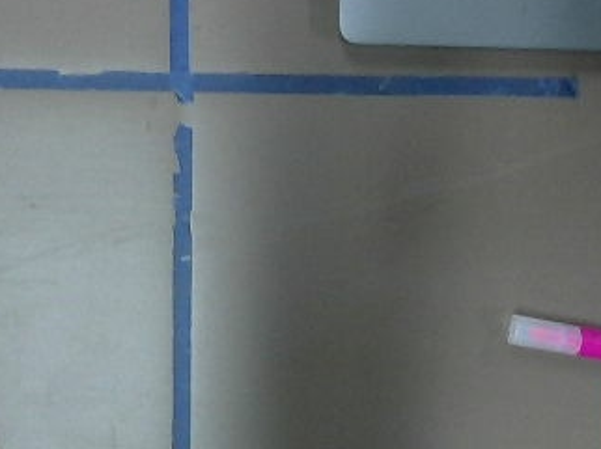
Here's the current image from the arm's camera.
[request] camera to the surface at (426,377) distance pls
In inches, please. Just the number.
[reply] 19
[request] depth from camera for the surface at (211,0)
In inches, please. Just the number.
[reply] 18
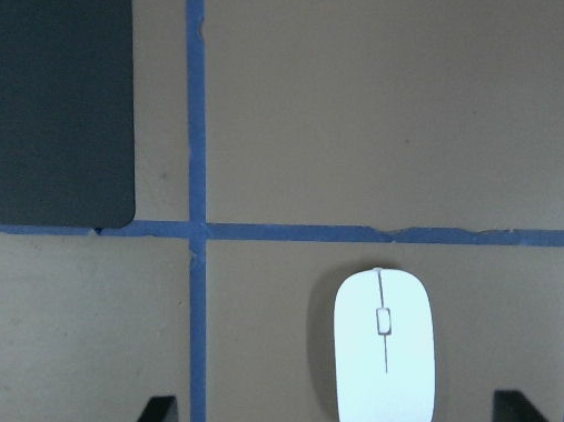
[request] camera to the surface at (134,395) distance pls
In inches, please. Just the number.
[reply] 13
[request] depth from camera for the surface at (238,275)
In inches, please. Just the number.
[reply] 12
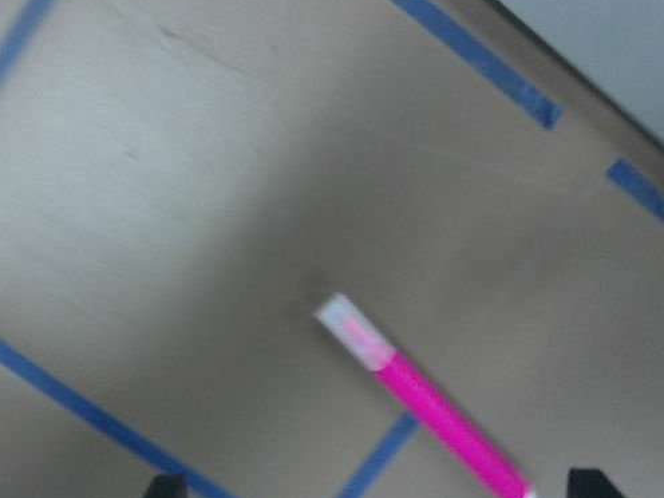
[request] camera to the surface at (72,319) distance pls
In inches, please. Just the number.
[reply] 11
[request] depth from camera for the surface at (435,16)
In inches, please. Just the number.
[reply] 11
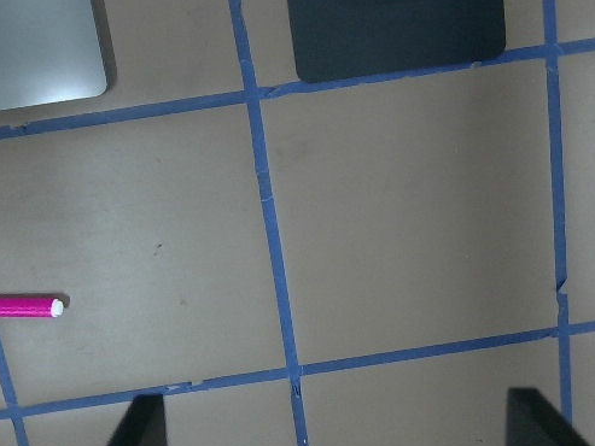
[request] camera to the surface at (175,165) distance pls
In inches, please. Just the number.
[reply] 18
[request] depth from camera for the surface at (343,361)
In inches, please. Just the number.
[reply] 20
